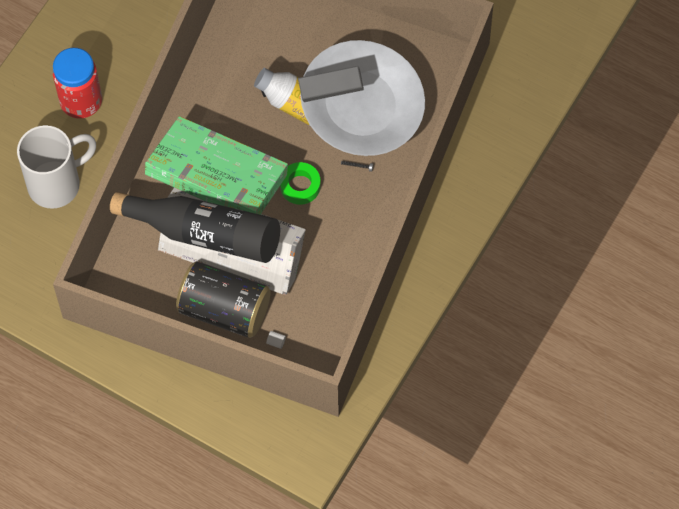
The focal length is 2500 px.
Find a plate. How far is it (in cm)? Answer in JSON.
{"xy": [370, 108], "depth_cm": 345.8}
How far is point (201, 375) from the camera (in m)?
3.358
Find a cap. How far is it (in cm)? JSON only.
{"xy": [276, 339], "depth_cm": 335.5}
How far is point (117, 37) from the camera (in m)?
3.561
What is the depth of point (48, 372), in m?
4.304
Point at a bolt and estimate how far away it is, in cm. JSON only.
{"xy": [358, 165], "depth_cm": 346.8}
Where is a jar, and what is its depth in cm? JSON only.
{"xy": [77, 83], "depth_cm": 341.2}
